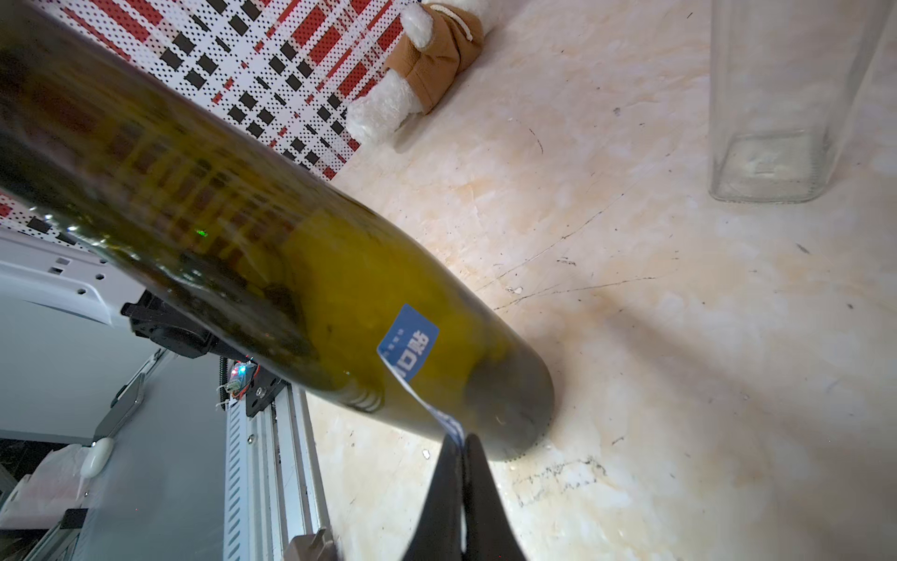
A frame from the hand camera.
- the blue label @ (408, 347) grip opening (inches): 0.7
